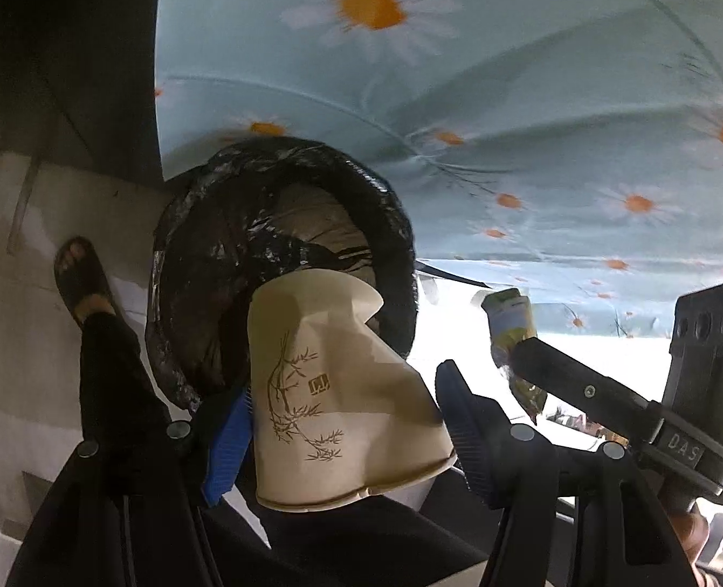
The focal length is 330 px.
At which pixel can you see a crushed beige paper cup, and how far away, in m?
[329,386], 0.102 m

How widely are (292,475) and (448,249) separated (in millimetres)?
346

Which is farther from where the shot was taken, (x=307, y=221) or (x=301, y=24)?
(x=307, y=221)

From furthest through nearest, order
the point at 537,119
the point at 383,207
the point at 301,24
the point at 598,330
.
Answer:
1. the point at 598,330
2. the point at 383,207
3. the point at 537,119
4. the point at 301,24

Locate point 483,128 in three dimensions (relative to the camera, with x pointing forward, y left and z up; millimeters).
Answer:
(154, -66, 87)

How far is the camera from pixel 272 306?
0.106 m

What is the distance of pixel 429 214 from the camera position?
0.313 m

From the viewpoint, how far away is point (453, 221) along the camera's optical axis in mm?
308

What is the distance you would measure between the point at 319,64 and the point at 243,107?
0.074 meters

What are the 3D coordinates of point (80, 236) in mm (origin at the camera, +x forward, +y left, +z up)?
(519, 600, 118)

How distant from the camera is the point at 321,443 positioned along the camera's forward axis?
0.334 ft

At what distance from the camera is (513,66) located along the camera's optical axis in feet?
0.321

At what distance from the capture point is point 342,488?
0.102 metres

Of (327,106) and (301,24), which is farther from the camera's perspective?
(327,106)

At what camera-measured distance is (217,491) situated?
67 mm

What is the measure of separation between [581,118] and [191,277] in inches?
12.04

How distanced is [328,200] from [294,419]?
268 millimetres

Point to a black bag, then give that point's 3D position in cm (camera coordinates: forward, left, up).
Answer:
[201,268], at (29.0, 15.1, 2.3)

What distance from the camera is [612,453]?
0.211ft

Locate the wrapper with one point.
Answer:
(510, 322)
